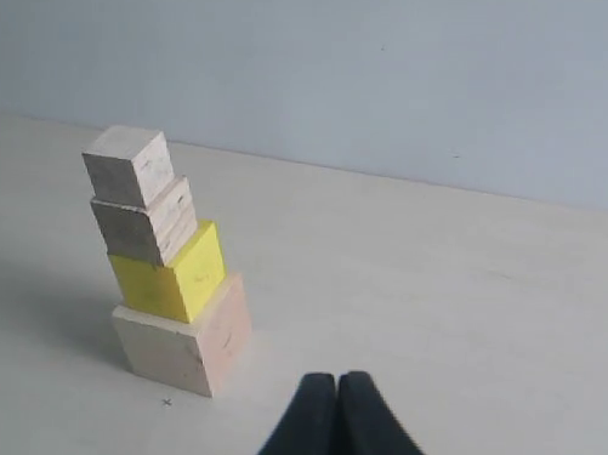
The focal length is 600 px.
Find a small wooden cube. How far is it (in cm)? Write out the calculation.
Pixel: (152, 234)
Endpoints: (103, 237), (196, 216)
Size in pixels = sqrt((196 - 103)^2 + (237 - 216)^2) = 95 px
True size: about 6.8 cm
Distance from the camera = focal length * true size / size in pixels = 600 * 6.8 / 95 = 42.9 cm
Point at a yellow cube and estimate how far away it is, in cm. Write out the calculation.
Pixel: (174, 291)
Endpoints: (124, 298), (222, 261)
Size in pixels = sqrt((222 - 124)^2 + (298 - 261)^2) = 105 px
True size: about 8.2 cm
Distance from the camera = focal length * true size / size in pixels = 600 * 8.2 / 105 = 46.9 cm
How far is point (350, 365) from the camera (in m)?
0.54
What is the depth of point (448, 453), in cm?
46.8
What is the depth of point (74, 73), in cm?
82.6
